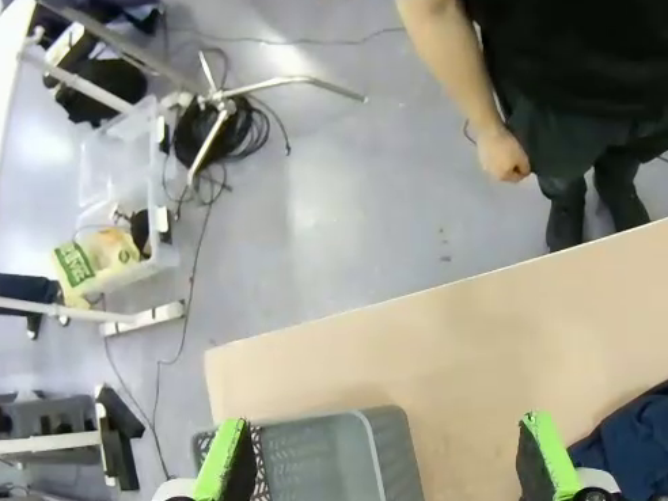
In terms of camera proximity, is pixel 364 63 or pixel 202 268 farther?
pixel 202 268

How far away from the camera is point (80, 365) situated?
6.902 feet

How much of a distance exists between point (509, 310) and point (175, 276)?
161.1 centimetres

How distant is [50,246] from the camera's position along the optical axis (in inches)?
97.10

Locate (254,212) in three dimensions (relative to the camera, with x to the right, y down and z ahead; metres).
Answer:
(-0.286, -0.137, 1.754)

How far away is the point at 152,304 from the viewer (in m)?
1.92

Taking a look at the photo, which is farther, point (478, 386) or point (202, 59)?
point (202, 59)

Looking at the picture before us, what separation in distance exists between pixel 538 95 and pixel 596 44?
0.397 ft

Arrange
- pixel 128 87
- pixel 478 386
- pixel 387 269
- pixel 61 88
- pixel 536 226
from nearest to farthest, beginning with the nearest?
pixel 478 386 → pixel 536 226 → pixel 387 269 → pixel 61 88 → pixel 128 87

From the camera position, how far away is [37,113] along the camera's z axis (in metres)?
2.88

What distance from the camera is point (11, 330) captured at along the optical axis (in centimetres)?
252.6

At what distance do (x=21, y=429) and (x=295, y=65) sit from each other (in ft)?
6.34

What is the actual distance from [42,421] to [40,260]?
41.06 inches

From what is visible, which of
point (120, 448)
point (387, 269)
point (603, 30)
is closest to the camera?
point (603, 30)

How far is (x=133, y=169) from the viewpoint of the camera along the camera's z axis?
7.071 ft

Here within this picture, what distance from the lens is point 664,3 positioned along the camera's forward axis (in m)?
0.33

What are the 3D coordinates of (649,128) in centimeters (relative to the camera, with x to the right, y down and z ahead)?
(39.8, -16.0, 52.3)

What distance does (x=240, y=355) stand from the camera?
637 mm

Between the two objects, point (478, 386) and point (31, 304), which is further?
point (31, 304)

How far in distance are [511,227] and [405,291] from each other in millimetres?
363

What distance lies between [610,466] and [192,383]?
64.02 inches

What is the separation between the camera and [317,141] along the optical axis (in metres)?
1.69

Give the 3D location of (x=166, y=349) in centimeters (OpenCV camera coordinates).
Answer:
(-66.5, 38.4, 184.2)
